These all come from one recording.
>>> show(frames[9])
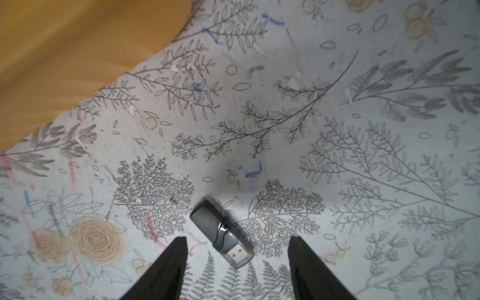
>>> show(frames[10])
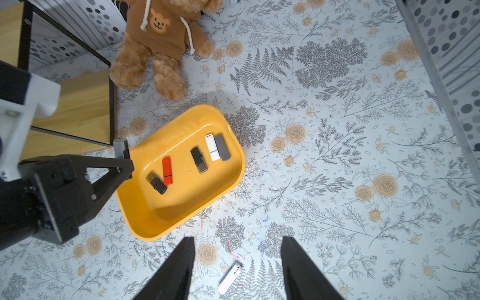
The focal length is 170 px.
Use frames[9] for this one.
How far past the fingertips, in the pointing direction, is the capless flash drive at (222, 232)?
About 19 mm, forward only.
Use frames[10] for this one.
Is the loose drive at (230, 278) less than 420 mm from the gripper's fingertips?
yes
